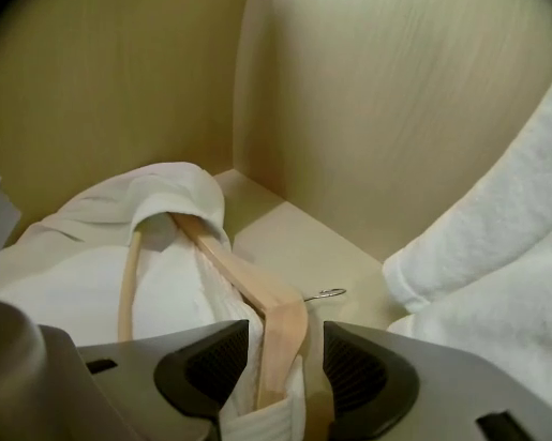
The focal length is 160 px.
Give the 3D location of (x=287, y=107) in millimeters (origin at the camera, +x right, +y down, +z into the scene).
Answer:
(16, -181, 235)

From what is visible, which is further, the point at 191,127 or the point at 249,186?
the point at 249,186

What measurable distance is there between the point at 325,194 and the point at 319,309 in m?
0.188

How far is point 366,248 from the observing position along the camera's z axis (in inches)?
10.26

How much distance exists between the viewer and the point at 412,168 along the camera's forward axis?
15.8 cm

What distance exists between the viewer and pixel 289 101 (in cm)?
22.6

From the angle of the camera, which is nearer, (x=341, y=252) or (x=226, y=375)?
(x=226, y=375)

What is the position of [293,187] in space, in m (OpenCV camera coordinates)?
(0.033, -0.065, 0.319)

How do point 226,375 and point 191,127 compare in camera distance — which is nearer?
point 226,375

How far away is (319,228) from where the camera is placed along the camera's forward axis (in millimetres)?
304

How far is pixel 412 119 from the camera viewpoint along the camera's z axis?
5.25 inches

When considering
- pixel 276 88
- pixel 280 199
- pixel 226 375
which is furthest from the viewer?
pixel 280 199

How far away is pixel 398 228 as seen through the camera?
20.2 centimetres

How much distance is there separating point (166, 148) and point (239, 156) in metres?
0.164

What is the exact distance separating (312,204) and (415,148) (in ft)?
0.630

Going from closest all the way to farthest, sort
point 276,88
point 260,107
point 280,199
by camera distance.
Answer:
point 276,88 → point 260,107 → point 280,199

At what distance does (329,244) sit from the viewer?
0.283m

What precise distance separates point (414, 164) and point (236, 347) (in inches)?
9.72

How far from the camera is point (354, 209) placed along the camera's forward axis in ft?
0.801

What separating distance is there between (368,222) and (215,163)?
352 mm

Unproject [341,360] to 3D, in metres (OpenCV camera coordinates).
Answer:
(0.033, 0.072, 0.061)

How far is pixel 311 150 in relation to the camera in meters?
0.248

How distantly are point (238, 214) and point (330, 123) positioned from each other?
22.9 centimetres
